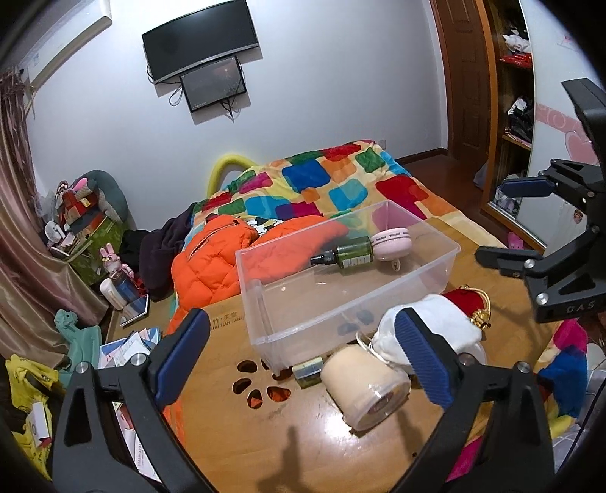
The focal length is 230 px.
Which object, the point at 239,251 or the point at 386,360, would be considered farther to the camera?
the point at 239,251

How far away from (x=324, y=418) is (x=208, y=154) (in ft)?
5.565

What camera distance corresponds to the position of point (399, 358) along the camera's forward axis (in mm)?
175

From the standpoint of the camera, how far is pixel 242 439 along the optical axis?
175 millimetres

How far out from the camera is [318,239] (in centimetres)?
35.2

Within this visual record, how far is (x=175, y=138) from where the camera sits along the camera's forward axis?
52.51 inches

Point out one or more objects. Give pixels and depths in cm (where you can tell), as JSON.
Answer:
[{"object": "clear bin", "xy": [417, 281]}, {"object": "pink case", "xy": [390, 245], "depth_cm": 30.3}, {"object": "green bottle", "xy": [350, 255], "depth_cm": 33.4}, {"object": "orange jacket", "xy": [212, 258], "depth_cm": 44.4}, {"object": "bed", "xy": [341, 182], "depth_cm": 81.9}]

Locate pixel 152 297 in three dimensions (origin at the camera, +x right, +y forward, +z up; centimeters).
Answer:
(-63.9, 82.0, -22.5)

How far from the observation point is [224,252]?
1.460 feet

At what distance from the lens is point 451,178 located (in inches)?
67.42

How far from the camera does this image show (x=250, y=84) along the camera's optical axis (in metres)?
1.301

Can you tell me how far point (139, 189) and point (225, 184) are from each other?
69.7 cm

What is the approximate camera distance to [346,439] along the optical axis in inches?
6.40

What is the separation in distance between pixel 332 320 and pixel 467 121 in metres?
2.371

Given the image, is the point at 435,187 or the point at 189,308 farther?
the point at 435,187

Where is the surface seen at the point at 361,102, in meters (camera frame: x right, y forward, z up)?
(0.474, 1.608, 1.168)

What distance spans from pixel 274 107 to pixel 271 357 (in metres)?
1.663

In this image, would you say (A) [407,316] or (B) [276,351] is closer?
(A) [407,316]
